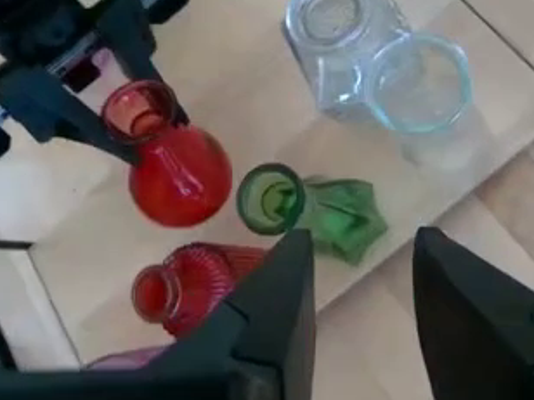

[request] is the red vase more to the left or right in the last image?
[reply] Left.
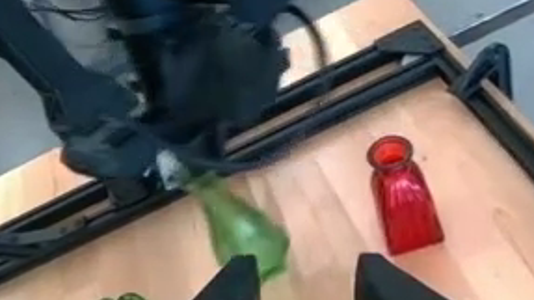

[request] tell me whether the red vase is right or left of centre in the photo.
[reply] Right.
